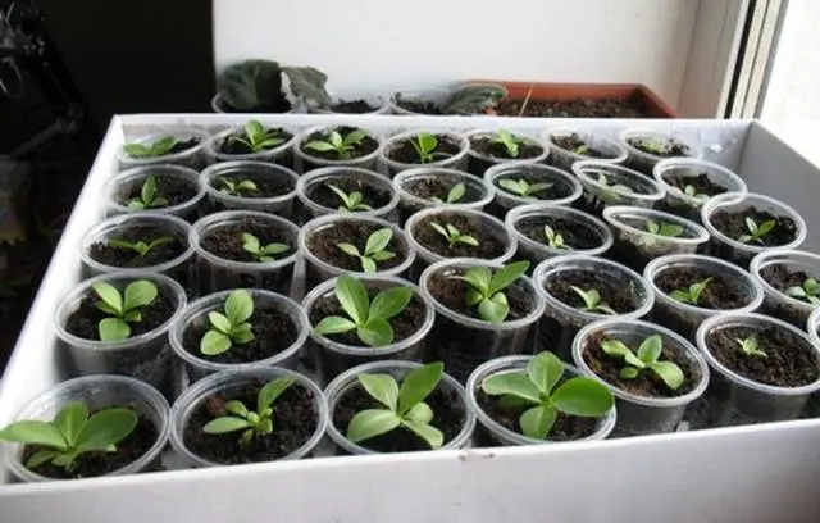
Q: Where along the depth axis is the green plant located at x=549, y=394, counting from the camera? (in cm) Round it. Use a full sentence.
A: From the viewpoint of this photo, the green plant located at x=549, y=394 is 58 cm away.
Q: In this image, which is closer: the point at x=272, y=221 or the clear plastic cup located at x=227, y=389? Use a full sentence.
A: Of the clear plastic cup located at x=227, y=389 and the point at x=272, y=221, the one nearer the lens is the clear plastic cup located at x=227, y=389.
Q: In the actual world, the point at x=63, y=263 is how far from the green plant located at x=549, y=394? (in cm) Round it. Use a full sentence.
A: From the point at x=63, y=263 to the green plant located at x=549, y=394 it is 26 cm.
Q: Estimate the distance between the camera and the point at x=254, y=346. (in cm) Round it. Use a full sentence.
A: The z-distance from the camera to the point at x=254, y=346 is 62 cm.
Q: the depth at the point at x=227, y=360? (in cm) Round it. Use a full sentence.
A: The depth of the point at x=227, y=360 is 61 cm.
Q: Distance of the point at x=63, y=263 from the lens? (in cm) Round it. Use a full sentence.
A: From where the picture was taken, the point at x=63, y=263 is about 64 cm away.
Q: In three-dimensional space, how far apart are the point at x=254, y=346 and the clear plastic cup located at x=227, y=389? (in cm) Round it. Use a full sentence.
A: Measured in 3D, the distance from the point at x=254, y=346 to the clear plastic cup located at x=227, y=389 is 3 cm.
